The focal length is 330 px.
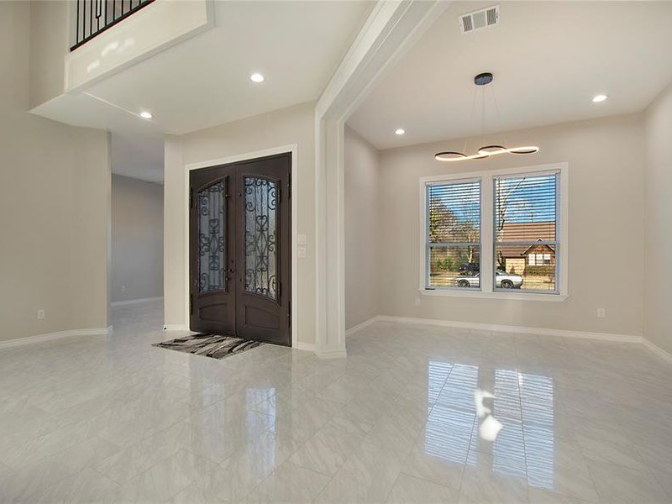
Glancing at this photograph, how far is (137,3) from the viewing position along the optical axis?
4208 millimetres

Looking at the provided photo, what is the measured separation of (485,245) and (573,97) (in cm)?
222

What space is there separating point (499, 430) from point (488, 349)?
79.2 inches

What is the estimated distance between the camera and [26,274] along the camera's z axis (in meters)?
4.25

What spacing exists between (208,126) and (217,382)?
356cm

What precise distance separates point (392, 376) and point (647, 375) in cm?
249

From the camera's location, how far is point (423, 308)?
18.5ft

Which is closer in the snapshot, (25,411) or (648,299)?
(25,411)

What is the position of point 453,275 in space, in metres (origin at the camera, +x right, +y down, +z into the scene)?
(1.97, 0.39, 5.59)

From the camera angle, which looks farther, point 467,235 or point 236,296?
point 467,235

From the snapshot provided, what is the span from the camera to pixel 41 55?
4.08 m

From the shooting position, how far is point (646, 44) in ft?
9.93

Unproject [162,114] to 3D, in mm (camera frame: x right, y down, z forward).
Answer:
(-2283, -1806, 4263)

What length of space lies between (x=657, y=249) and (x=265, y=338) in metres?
4.96

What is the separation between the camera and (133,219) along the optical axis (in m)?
7.75

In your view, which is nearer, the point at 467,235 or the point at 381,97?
the point at 381,97

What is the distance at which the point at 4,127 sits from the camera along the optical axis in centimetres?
401

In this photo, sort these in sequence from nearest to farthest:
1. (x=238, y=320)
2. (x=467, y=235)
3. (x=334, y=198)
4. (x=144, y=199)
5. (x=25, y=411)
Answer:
(x=25, y=411), (x=334, y=198), (x=238, y=320), (x=467, y=235), (x=144, y=199)

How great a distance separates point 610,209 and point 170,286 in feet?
21.1

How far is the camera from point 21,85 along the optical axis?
4117mm

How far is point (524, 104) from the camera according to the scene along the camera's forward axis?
421 centimetres

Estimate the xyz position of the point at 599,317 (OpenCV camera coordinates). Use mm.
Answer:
(3657, 916, 4668)

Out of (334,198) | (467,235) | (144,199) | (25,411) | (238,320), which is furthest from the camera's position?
(144,199)
